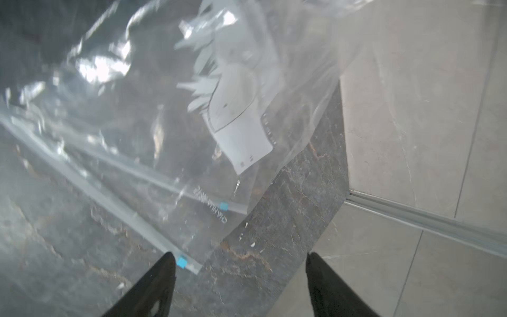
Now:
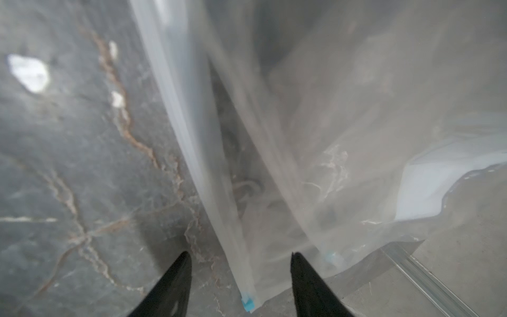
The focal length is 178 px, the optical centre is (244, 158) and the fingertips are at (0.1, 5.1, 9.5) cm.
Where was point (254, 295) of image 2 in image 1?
[184, 252]
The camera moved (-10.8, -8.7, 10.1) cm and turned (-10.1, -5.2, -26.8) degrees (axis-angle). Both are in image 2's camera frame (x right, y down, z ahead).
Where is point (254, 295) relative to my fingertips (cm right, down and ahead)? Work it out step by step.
In image 1: (184, 252)
Lens distortion: small
Corrected for the turn = (184, 252) rotated by (10.1, 5.2, 26.8) degrees = (178, 184)
Parallax in y = 184 - 295 = -111 px
Pixels from centre = 184 - 158 = 26 px
Depth = (focal length * move down - pixels from centre * move ahead) / parallax = (178 * (-8.7) - 26 * 10.1) / (-111) = (-1548.6 - 262.6) / (-111) = -1811.2 / (-111) = 16.3 cm
Right of the camera ~ 0.9 cm
Down from the camera ~ 11.7 cm
From the fingertips = (right, down, depth) - fingertips = (0.9, 11.7, 16.3) - (0.1, 5.1, 9.5) = (0.8, 6.6, 6.8) cm
Would closing now pinch that exact spot? no
